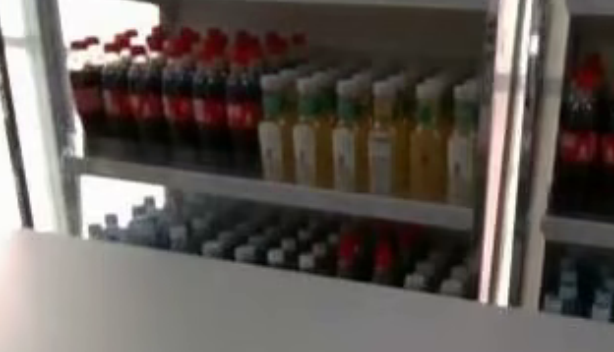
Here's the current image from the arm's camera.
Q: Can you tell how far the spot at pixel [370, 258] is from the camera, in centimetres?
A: I'd estimate 124.9 centimetres.
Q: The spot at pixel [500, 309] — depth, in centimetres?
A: I'd say 56.2 centimetres.
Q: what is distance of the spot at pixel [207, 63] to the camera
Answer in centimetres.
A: It's about 130.7 centimetres away.
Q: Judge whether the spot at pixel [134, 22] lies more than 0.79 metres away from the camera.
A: yes
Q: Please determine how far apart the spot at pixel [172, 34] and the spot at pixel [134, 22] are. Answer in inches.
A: They're about 16.9 inches apart.
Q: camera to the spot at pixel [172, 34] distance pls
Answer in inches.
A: It's roughly 60.6 inches from the lens.
